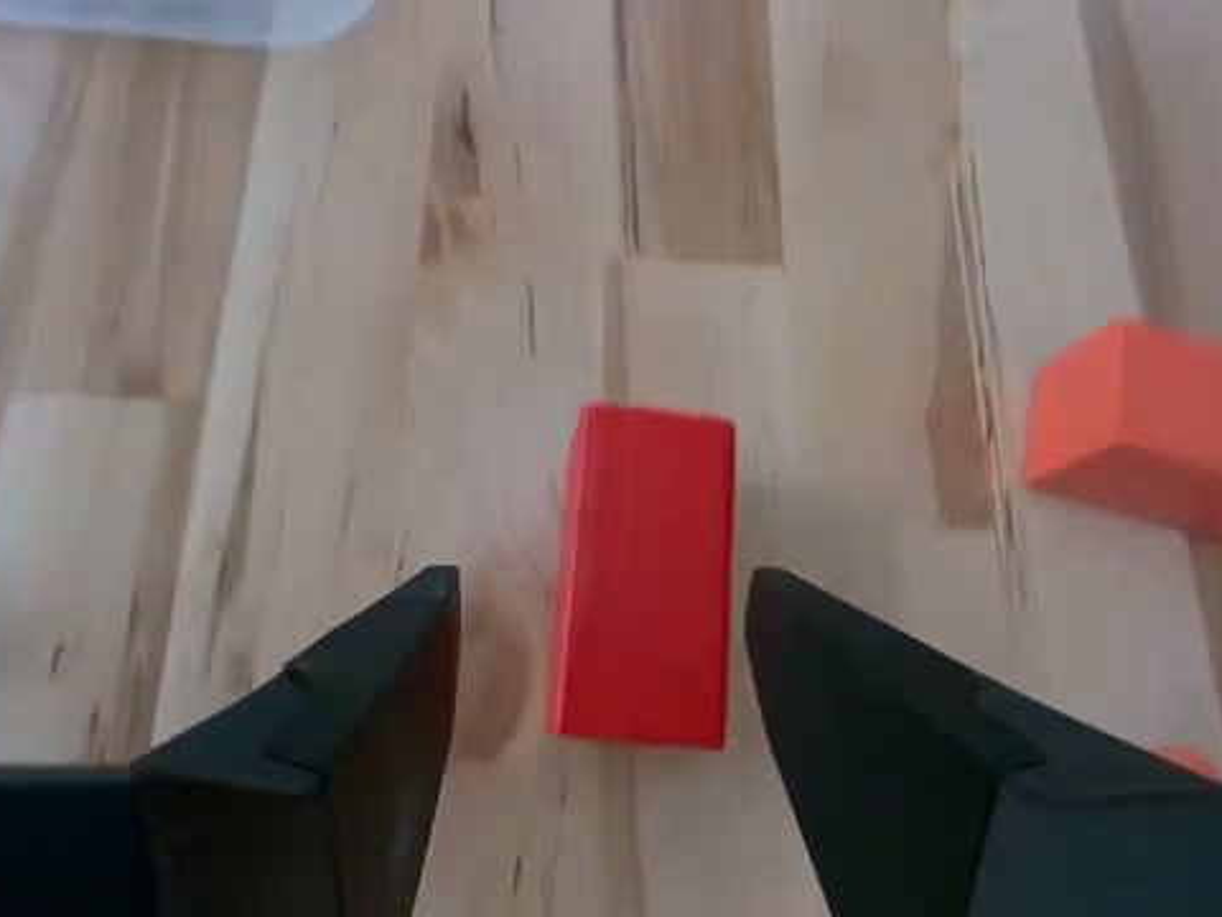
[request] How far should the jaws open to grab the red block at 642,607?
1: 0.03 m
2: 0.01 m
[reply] 1: 0.03 m
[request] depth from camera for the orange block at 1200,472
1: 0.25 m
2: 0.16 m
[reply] 2: 0.16 m
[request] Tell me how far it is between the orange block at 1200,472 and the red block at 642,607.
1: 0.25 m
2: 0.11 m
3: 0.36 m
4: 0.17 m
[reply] 2: 0.11 m
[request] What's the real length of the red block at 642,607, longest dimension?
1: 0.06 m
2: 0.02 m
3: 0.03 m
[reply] 1: 0.06 m
